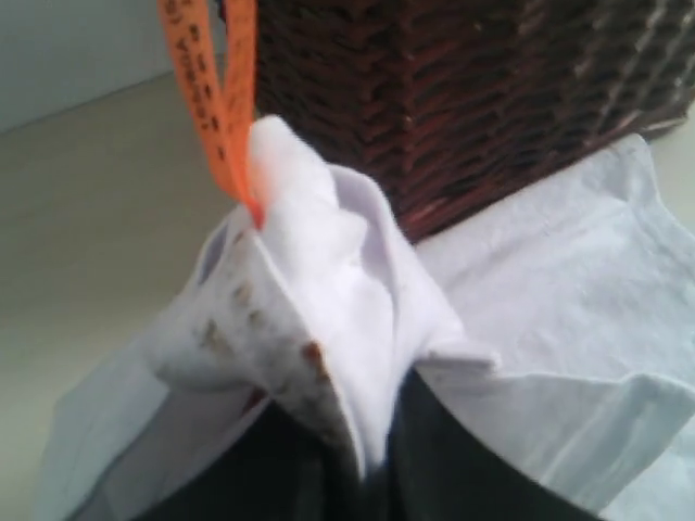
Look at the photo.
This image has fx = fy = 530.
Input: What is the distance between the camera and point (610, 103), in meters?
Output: That's 0.319m.
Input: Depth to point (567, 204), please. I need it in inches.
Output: The camera is 13.6in from point (567, 204).
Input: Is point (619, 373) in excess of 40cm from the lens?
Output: no
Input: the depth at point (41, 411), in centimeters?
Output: It's about 30.9cm away.
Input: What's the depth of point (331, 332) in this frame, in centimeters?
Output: 8.5cm or so.
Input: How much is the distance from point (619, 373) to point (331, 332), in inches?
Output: 10.1in
